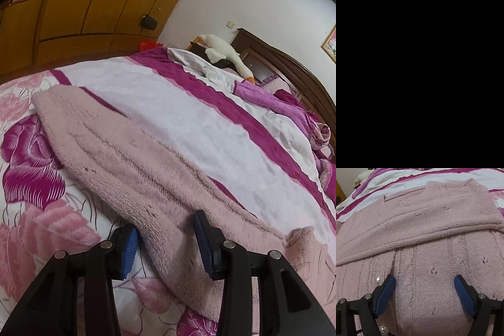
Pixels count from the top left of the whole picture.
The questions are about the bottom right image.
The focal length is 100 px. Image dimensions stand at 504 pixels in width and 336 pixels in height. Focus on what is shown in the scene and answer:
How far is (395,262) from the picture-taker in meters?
0.122

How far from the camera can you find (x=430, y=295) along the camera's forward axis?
93 mm

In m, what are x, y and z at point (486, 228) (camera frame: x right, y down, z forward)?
(0.094, -0.033, 0.113)

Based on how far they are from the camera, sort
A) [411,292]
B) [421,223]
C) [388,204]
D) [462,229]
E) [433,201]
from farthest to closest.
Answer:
[388,204], [433,201], [421,223], [462,229], [411,292]

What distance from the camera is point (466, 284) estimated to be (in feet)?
0.269

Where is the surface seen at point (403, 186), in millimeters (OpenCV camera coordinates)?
(-65, -246, 306)

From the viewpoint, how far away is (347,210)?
431mm

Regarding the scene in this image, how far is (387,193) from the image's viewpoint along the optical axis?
1.000 ft

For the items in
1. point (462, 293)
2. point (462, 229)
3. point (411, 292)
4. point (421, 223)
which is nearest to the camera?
point (462, 293)

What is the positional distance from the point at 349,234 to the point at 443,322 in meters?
0.288

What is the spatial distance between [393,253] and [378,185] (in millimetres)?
614

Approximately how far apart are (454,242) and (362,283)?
0.138 meters

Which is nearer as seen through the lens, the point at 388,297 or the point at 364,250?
the point at 388,297

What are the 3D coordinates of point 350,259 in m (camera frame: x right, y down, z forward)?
(-0.127, 0.015, 0.145)

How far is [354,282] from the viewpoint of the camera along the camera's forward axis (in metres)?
0.122

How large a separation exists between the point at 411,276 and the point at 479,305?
3.03 inches

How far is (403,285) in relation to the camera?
0.104 m

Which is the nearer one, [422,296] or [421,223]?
[422,296]

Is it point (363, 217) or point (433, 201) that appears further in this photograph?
point (363, 217)

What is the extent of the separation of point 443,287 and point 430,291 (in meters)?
0.014

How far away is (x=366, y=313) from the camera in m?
0.053

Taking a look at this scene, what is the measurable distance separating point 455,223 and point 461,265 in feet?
0.192

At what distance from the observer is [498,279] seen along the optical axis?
0.080 meters
